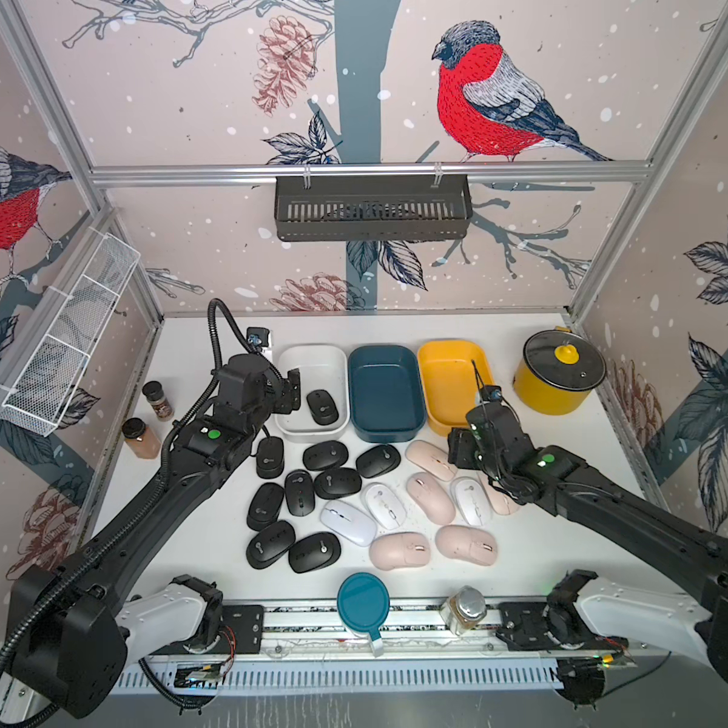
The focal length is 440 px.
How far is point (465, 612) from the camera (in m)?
0.667
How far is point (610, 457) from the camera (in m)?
0.957
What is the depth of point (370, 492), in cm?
87.9
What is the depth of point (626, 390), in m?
1.053
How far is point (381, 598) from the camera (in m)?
0.708
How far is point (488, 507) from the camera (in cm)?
86.2
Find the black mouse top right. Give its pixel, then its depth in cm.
(381, 460), 92.1 cm
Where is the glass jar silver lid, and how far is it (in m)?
(463, 611), 0.671 m
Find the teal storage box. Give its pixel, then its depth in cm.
(387, 387), 106.8 cm
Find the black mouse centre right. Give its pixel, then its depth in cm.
(329, 483), 88.9 cm
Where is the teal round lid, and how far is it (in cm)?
(363, 599), 70.6 cm
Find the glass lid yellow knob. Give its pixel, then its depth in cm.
(566, 358), 95.2 cm
